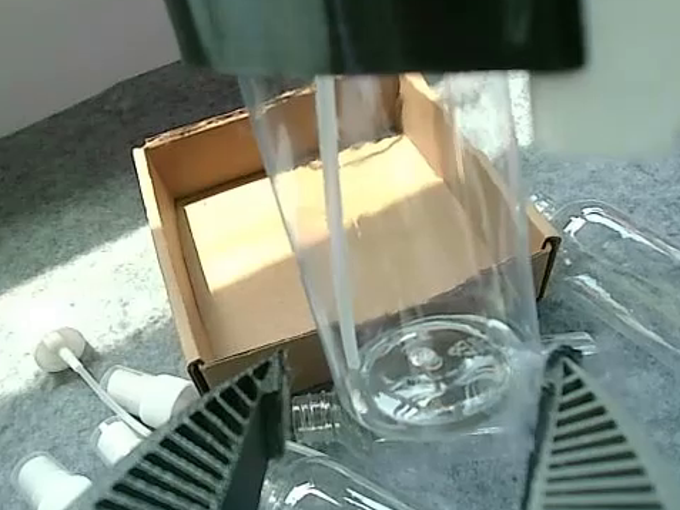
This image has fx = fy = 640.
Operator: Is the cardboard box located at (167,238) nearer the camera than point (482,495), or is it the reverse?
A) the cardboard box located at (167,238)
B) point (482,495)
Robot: B) point (482,495)
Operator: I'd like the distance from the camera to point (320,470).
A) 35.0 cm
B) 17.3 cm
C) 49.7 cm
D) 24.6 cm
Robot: D) 24.6 cm
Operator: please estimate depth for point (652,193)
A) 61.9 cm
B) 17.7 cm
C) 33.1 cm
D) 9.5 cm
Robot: C) 33.1 cm
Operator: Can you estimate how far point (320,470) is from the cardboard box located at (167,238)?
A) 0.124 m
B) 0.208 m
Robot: A) 0.124 m
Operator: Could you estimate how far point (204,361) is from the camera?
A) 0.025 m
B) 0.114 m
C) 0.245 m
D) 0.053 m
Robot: C) 0.245 m
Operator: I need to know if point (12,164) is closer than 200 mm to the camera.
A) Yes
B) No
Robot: B) No
